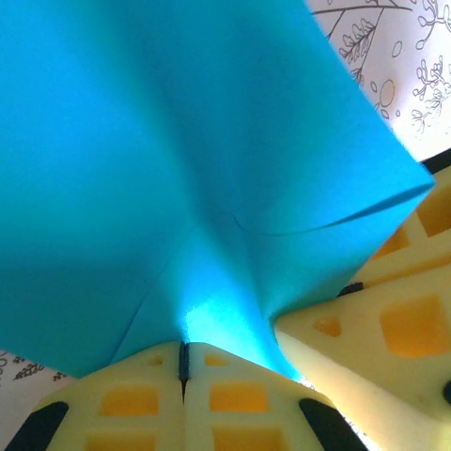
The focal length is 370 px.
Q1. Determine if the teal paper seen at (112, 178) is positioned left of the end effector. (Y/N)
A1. Y.

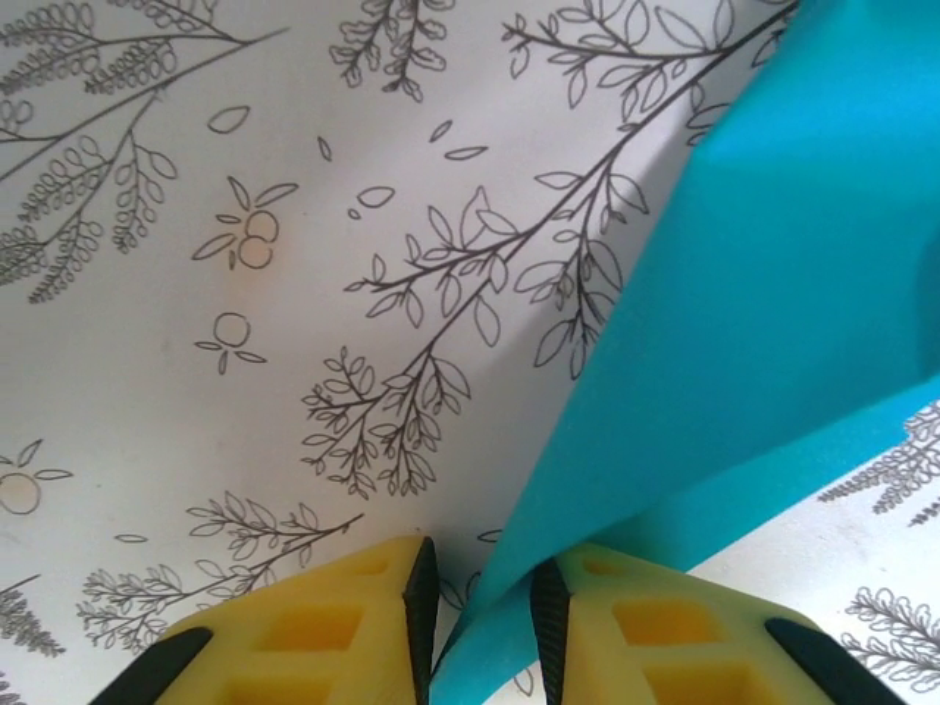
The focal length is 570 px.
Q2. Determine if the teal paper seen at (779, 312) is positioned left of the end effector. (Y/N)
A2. N.

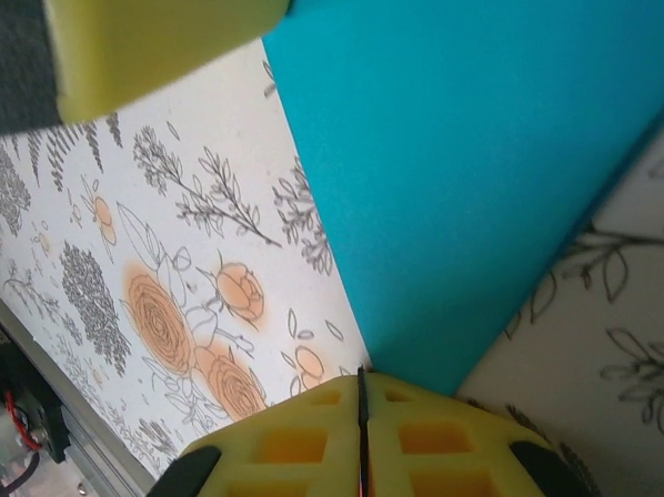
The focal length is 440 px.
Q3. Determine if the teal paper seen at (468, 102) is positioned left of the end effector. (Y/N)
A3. N.

